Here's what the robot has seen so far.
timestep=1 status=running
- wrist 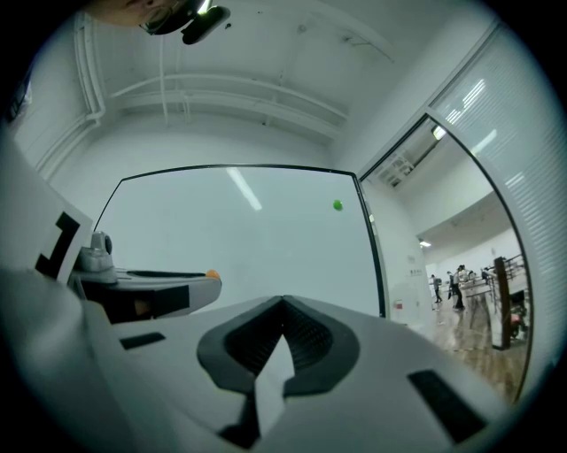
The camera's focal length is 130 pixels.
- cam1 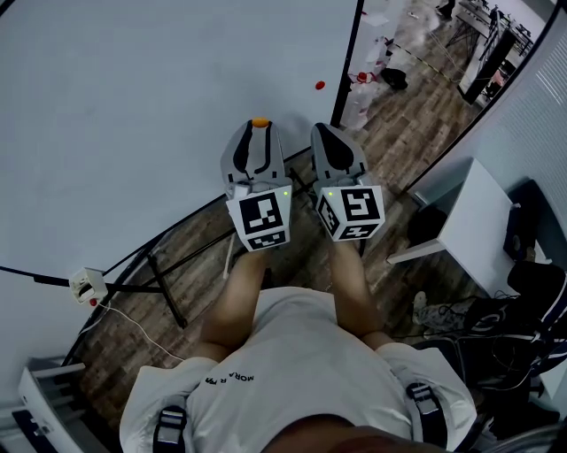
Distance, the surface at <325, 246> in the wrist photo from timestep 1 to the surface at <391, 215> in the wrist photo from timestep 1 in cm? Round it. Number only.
241

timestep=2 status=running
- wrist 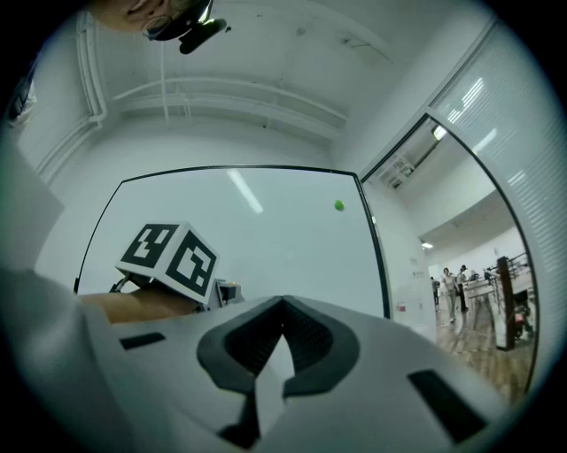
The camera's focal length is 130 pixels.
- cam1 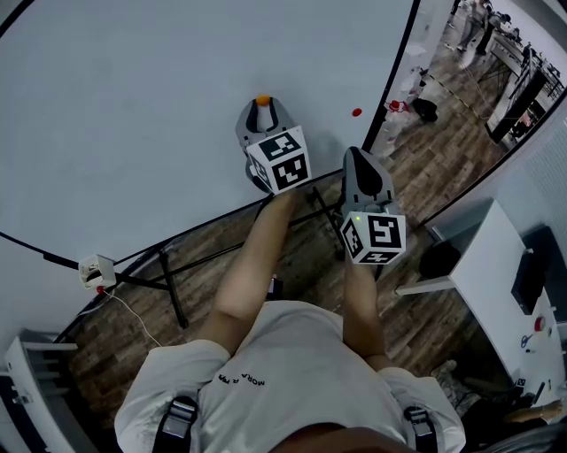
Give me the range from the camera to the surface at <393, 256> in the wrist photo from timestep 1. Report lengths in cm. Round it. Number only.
157

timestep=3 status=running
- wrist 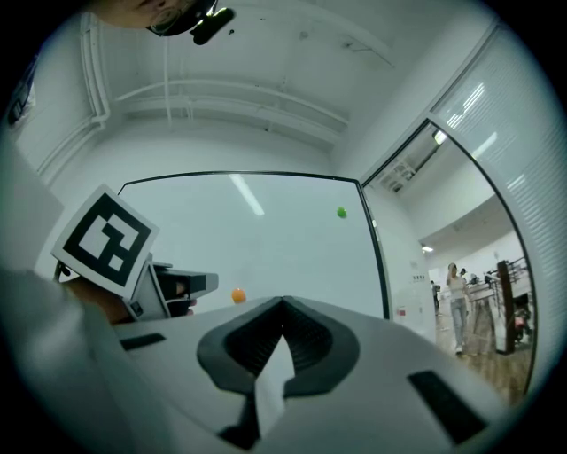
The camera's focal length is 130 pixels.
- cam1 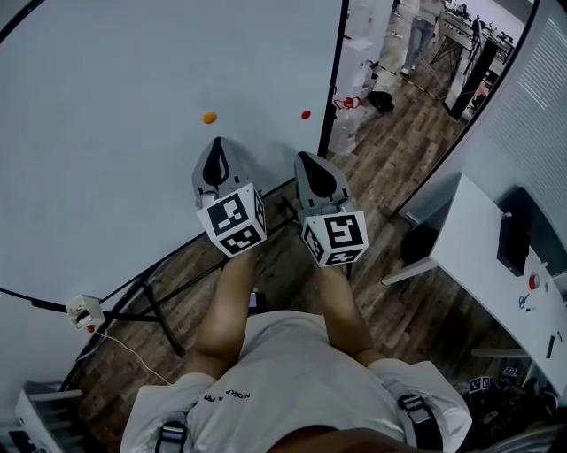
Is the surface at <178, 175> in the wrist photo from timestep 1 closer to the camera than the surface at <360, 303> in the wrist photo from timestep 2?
No.

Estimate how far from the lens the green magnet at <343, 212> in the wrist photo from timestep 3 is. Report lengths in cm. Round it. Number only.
38

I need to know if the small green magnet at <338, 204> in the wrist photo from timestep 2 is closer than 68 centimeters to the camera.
Yes.

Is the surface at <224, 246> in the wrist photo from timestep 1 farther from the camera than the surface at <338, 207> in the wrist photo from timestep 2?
No.

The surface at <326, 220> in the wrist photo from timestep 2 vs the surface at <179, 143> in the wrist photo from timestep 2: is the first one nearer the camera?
Yes.

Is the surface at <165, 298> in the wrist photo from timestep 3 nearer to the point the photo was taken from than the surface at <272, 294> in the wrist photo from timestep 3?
Yes.

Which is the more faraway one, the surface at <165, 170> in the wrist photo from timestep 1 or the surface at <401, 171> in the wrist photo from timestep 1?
surface at <401, 171> in the wrist photo from timestep 1

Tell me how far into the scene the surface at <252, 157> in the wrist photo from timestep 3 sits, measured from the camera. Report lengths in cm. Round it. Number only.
144

